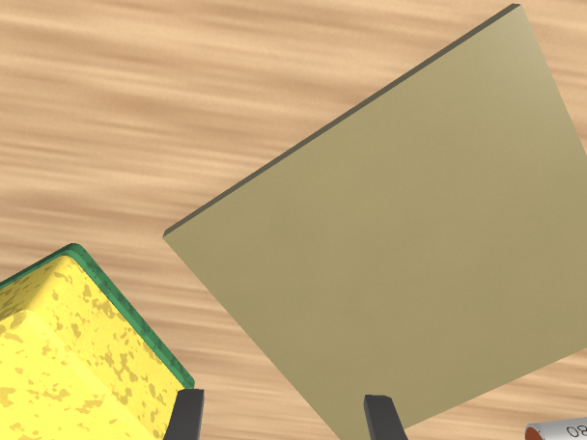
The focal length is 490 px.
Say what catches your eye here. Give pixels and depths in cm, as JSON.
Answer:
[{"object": "sponge", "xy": [22, 371], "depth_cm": 11.1}, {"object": "tile", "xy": [423, 239], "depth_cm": 13.6}]

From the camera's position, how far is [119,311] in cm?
13.9

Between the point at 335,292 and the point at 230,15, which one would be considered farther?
the point at 335,292

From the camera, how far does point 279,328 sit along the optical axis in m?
0.146

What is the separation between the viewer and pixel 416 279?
5.55 inches

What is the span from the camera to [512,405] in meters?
0.171

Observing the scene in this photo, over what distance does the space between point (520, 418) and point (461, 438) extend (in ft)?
0.069

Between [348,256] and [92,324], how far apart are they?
70 mm

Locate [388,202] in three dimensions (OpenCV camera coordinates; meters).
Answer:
(0.024, -0.005, 0.130)

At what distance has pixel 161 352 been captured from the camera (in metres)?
0.147

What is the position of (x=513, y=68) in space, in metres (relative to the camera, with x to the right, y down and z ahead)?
(0.050, -0.035, 0.117)

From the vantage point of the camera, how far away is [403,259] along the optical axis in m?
0.138

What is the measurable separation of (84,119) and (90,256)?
0.128 feet

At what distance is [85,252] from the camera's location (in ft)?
0.442

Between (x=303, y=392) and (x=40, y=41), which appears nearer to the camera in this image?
(x=40, y=41)

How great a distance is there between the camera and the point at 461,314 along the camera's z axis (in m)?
0.147

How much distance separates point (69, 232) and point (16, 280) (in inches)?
0.79
